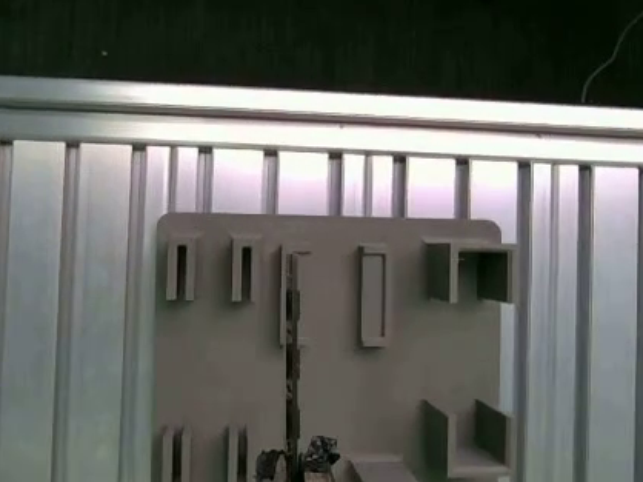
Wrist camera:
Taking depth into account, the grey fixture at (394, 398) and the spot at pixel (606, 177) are 0.192 meters apart.
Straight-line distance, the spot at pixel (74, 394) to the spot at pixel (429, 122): 0.269 meters.
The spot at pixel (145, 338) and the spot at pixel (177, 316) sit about 0.024 meters from each other.
